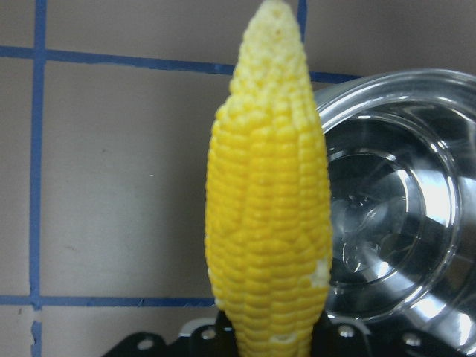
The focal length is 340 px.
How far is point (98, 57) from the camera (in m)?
0.319
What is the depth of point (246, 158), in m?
0.101
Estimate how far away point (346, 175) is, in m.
0.319
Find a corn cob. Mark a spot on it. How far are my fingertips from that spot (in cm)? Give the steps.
Where the fingertips would meet: at (266, 303), depth ≈ 16.0 cm
Corn cob: at (268, 230), depth ≈ 10.3 cm
Forward = object depth - fingertip depth = 10.3 - 16.0 = -5.7 cm
Right of the fingertips ≈ -0.4 cm
Down from the fingertips ≈ -4.3 cm
Total distance = sqrt(forward^2 + right^2 + down^2) = sqrt((-5.7)^2 + (-0.4)^2 + (-4.3)^2) = 7.2 cm
